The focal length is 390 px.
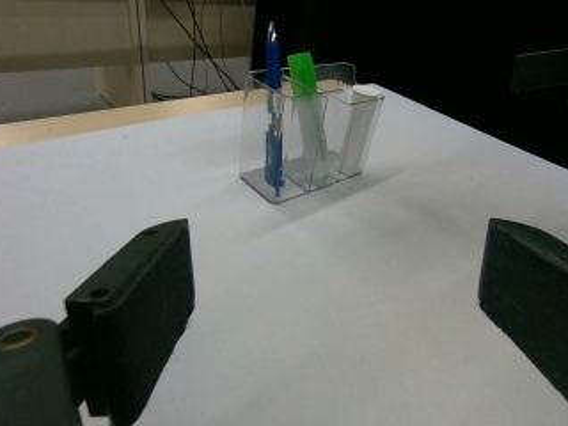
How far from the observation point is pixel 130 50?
63.79 inches

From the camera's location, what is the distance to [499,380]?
0.23 m

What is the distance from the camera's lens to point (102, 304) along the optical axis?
65mm

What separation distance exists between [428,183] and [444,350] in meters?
0.22

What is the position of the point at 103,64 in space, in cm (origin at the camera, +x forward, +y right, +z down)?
(159.3, -72.4, -59.9)

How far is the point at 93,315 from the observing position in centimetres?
6.5

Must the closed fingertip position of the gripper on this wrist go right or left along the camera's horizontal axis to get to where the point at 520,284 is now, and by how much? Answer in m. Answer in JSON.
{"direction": "right", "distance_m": 0.034}

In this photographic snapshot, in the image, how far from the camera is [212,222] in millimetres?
321

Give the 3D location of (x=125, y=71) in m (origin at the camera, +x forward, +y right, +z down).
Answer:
(1.758, -0.706, -0.631)

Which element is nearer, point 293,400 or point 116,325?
point 116,325

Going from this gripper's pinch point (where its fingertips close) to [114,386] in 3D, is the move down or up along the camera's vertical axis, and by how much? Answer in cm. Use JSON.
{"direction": "down", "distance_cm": 2.3}

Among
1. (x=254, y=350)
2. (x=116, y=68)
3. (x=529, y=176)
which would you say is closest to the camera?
(x=254, y=350)

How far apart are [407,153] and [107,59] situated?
1512 millimetres

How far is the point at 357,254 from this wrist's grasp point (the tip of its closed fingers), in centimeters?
20.4

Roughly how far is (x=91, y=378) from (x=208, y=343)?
0.557ft

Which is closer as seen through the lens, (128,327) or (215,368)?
(128,327)

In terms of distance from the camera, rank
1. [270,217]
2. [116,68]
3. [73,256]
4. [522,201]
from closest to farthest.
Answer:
1. [73,256]
2. [270,217]
3. [522,201]
4. [116,68]

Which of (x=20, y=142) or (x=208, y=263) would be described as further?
(x=20, y=142)

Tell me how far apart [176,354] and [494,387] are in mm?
190

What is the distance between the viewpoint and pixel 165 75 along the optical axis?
6.725 feet

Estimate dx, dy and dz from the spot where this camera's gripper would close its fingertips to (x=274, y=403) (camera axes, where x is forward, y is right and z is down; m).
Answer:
(0.093, -0.021, 0.094)

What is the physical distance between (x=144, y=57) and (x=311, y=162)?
1558mm

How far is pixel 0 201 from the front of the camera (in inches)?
12.26

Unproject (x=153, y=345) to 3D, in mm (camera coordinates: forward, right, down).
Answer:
(78, -26, 26)

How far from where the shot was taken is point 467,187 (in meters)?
0.42

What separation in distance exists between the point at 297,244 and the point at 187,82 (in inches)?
76.75

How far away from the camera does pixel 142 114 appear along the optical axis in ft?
1.69
